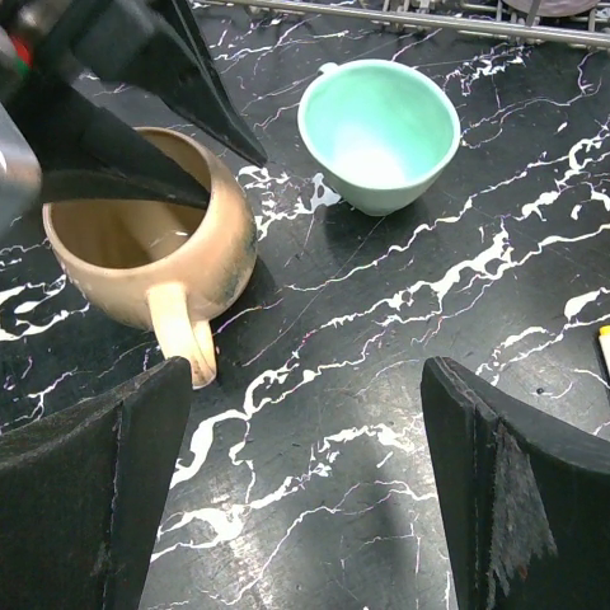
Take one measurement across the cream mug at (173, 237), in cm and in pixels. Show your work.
Real size ≈ 9.3 cm
Opposite edges: (110, 316), (229, 170)
Size in the image = √((229 − 110)² + (316 − 170)²) = 188 px
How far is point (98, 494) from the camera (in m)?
0.09
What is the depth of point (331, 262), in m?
0.32
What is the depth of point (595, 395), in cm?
27.7
